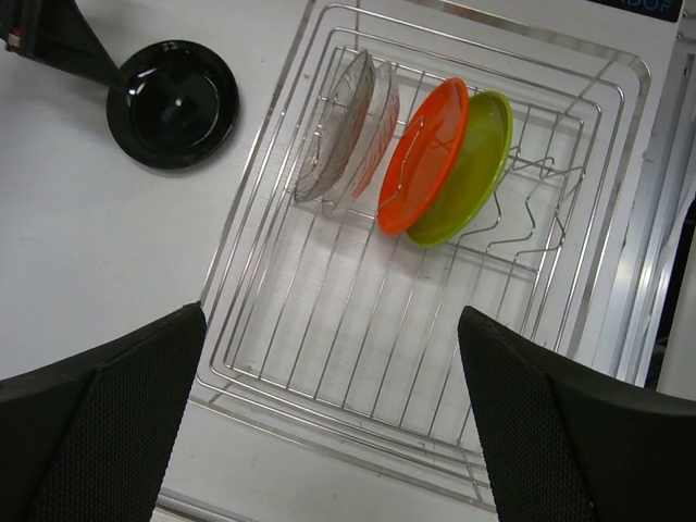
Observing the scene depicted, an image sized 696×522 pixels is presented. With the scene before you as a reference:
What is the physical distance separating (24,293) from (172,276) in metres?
0.172

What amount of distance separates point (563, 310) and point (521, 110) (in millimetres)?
226

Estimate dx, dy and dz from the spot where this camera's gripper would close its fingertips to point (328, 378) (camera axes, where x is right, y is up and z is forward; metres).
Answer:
(-0.014, -0.103, 0.306)

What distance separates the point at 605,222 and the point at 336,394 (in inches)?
13.63

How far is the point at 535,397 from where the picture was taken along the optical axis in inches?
3.49

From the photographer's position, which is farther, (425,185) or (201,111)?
(201,111)

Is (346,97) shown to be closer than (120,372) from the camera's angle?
No

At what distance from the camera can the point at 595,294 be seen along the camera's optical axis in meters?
0.455

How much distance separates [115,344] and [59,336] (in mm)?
456

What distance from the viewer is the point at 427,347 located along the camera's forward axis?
456mm

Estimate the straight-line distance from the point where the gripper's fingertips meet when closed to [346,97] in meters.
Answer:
0.288

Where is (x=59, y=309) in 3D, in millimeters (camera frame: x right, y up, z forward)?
(-325, -47, 473)

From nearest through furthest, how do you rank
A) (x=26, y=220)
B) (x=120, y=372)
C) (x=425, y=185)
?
(x=120, y=372) → (x=425, y=185) → (x=26, y=220)

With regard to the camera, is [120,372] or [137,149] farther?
[137,149]

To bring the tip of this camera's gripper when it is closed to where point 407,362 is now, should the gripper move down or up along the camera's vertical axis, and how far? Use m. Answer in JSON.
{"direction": "down", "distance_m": 0.085}

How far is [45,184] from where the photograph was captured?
487 mm

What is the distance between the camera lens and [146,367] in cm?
10.6

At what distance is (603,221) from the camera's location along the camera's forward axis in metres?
0.461

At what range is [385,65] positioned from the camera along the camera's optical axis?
36.7 cm

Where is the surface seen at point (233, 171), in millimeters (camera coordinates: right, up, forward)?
(-130, 109, 481)

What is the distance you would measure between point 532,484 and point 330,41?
509mm

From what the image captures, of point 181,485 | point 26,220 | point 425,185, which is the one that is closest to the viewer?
point 425,185

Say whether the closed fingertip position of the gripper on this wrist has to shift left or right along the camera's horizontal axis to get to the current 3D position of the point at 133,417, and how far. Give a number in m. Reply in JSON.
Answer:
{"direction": "left", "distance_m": 0.045}

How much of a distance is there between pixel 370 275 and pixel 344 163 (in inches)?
6.09

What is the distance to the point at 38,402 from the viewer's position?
0.228ft

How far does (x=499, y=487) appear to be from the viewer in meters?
0.109

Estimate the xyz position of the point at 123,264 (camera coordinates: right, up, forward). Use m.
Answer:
(-0.253, 0.003, 0.475)
